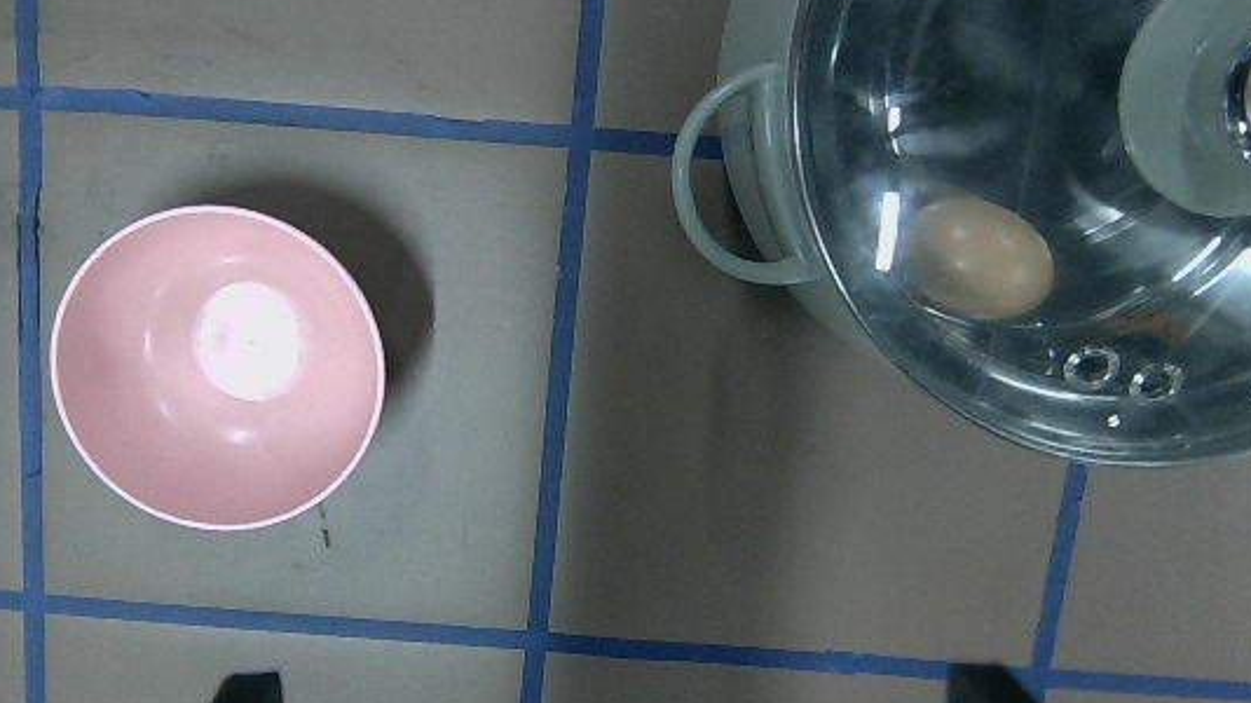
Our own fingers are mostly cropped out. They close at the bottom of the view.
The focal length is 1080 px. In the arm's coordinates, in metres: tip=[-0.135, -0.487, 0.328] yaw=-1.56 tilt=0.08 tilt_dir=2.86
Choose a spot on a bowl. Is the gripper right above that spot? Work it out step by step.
Bowl: at (216, 340)
Going straight down, the gripper lands at: (566, 300)
Error right in the image ≈ -0.155 m
Error up in the image ≈ -0.016 m
Image right, in the arm's axes = (cos(yaw), sin(yaw)) = (cos(-1.56), sin(-1.56)) = (0.011, -1.000)
Image up, in the arm's axes = (-sin(yaw), cos(yaw)) = (1.000, 0.011)
Move = error right · image right + error up · image up = -0.155 · (0.011, -1.000) + (-0.016) · (1.000, 0.011) = (-0.018, 0.155) m
Target = tip + move = (-0.135, -0.487) + (-0.018, 0.155) = (-0.153, -0.332) m
Distance to move = √((-0.018)² + 0.155²) = 0.156 m
Lined up (within 0.02 m)? 0.156 ≥ 0.02, so no
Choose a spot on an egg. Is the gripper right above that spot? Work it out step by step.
Egg: at (975, 258)
Going straight down, the gripper lands at: (566, 300)
Error right in the image ≈ 0.151 m
Error up in the image ≈ 0.028 m
Image right, in the arm's axes = (cos(yaw), sin(yaw)) = (cos(-1.56), sin(-1.56)) = (0.011, -1.000)
Image up, in the arm's axes = (-sin(yaw), cos(yaw)) = (1.000, 0.011)
Move = error right · image right + error up · image up = 0.151 · (0.011, -1.000) + 0.028 · (1.000, 0.011) = (0.030, -0.151) m
Target = tip + move = (-0.135, -0.487) + (0.030, -0.151) = (-0.105, -0.638) m
Distance to move = √(0.030² + (-0.151)²) = 0.154 m
Lined up (within 0.02 m)? 0.154 ≥ 0.02, so no
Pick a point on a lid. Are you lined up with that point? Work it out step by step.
Lid: at (1027, 76)
Going straight down, the gripper lands at: (566, 300)
Error right in the image ≈ 0.174 m
Error up in the image ≈ 0.095 m
Image right, in the arm's axes = (cos(yaw), sin(yaw)) = (cos(-1.56), sin(-1.56)) = (0.011, -1.000)
Image up, in the arm's axes = (-sin(yaw), cos(yaw)) = (1.000, 0.011)
Move = error right · image right + error up · image up = 0.174 · (0.011, -1.000) + 0.095 · (1.000, 0.011) = (0.097, -0.173) m
Target = tip + move = (-0.135, -0.487) + (0.097, -0.173) = (-0.038, -0.660) m
Distance to move = √(0.097² + (-0.173)²) = 0.198 m
Lined up (within 0.02 m)? 0.198 ≥ 0.02, so no
